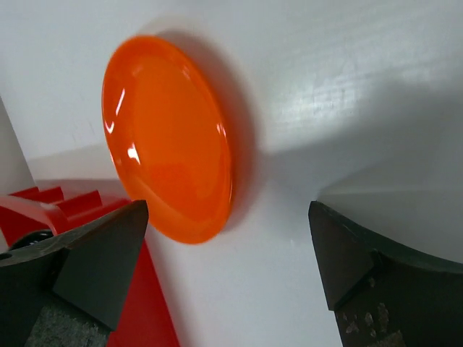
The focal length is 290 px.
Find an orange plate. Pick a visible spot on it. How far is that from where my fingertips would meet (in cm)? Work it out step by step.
Where the fingertips would meet: at (226, 208), depth ≈ 14.9 cm
Orange plate: at (163, 117), depth ≈ 20.8 cm
Forward = object depth − fingertip depth = 20.8 − 14.9 = 5.9 cm
Right of the fingertips ≈ -4.9 cm
Down from the fingertips ≈ -5.9 cm
Total distance = √(forward² + right² + down²) = √(5.9² + (-4.9)² + (-5.9)²) = 9.7 cm
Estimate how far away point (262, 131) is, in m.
0.159
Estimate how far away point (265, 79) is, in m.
0.147
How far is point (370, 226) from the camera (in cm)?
13.4
